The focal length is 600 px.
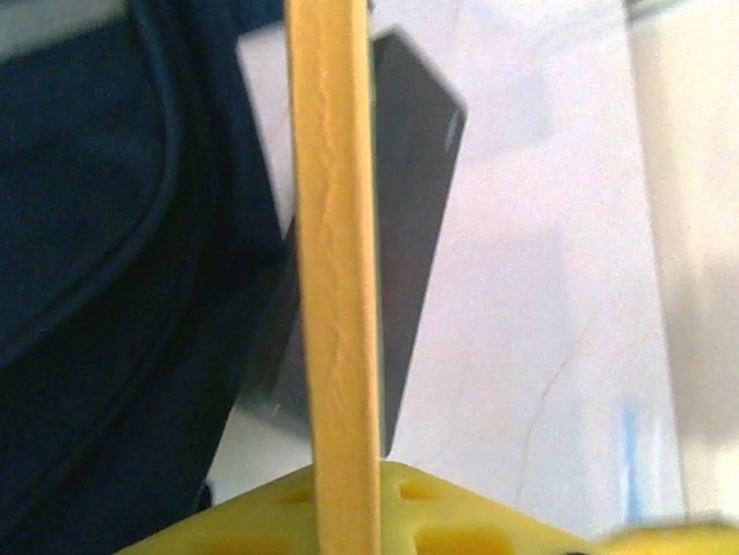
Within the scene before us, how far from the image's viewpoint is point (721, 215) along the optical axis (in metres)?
0.62

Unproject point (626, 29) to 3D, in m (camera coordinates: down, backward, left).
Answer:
(-0.268, -0.644, -0.277)

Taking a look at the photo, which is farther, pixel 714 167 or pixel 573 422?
pixel 714 167

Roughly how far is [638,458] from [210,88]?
19.01 inches

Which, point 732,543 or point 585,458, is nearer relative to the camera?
point 732,543

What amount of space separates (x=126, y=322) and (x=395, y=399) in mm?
139

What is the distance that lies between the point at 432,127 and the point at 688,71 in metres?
0.49

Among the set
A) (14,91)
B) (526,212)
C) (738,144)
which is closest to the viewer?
(14,91)

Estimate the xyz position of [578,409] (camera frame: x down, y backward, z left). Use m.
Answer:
(0.096, -0.439, -0.152)

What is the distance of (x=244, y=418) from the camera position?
225 millimetres

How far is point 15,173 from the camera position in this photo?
12.4 cm

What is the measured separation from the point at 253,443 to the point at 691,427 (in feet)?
1.86

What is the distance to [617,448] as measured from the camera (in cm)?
48.2

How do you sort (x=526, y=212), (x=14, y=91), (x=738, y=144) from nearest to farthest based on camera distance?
1. (x=14, y=91)
2. (x=526, y=212)
3. (x=738, y=144)

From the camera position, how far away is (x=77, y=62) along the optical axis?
13.8 centimetres

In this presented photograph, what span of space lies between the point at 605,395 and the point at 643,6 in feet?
1.48

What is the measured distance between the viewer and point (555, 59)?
0.49 metres

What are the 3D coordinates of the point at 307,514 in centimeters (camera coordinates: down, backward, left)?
(2.9, -7.3, 0.8)

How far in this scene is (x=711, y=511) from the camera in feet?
2.03

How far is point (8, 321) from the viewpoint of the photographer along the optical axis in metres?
0.12

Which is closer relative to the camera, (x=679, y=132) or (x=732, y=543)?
(x=732, y=543)

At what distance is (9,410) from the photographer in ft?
0.41
